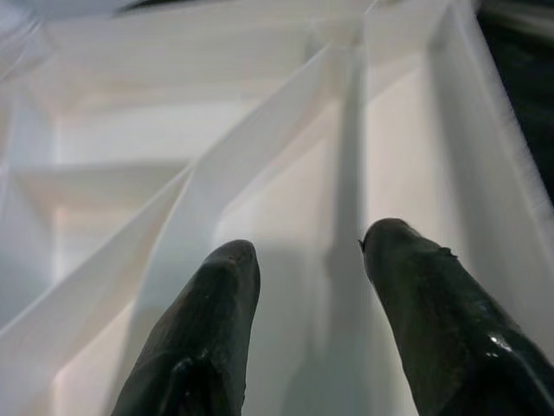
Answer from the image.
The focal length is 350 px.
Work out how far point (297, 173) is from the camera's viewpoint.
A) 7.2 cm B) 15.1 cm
B
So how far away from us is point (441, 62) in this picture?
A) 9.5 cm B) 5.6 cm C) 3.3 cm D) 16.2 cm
D
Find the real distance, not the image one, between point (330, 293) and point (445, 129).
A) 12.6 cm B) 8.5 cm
B
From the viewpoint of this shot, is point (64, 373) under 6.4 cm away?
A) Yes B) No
B
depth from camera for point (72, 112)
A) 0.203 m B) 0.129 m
A
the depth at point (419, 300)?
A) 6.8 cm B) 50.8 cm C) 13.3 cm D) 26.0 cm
A
